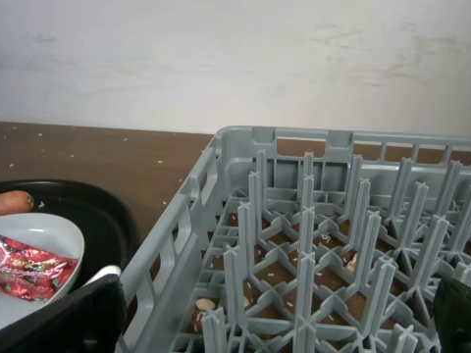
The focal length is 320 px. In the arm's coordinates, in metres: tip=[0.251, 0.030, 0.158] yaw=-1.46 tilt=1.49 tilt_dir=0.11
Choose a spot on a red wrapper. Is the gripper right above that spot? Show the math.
Red wrapper: pixel (10, 266)
Spot straight below the gripper: below the picture
Gap right in the picture ≈ -0.248 m
Gap up in the picture ≈ 0.150 m
Picture right, in the arm's axes = (cos(yaw), sin(yaw)) = (cos(-1.46), sin(-1.46)) = (0.111, -0.994)
Picture up, in the arm's axes = (-sin(yaw), cos(yaw)) = (0.994, 0.111)
Move = gap right × picture right + gap up × picture up = -0.248 × (0.111, -0.994) + 0.150 × (0.994, 0.111) = (0.122, 0.263) m
Goal = tip + move = (0.251, 0.030) + (0.122, 0.263) = (0.373, 0.293) m
Length of the move = √(0.122² + 0.263²) = 0.290 m
Lined up (within 0.02 m)? 0.290 ≥ 0.02, so no
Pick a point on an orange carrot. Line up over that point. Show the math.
Orange carrot: pixel (10, 202)
Spot straight below the gripper: below the picture
Gap right in the picture ≈ -0.317 m
Gap up in the picture ≈ 0.246 m
Picture right, in the arm's axes = (cos(yaw), sin(yaw)) = (cos(-1.46), sin(-1.46)) = (0.111, -0.994)
Picture up, in the arm's axes = (-sin(yaw), cos(yaw)) = (0.994, 0.111)
Move = gap right × picture right + gap up × picture up = -0.317 × (0.111, -0.994) + 0.246 × (0.994, 0.111) = (0.209, 0.342) m
Goal = tip + move = (0.251, 0.030) + (0.209, 0.342) = (0.460, 0.372) m
Length of the move = √(0.209² + 0.342²) = 0.401 m
Lined up to begin with (within 0.02 m)? 0.401 ≥ 0.02, so no
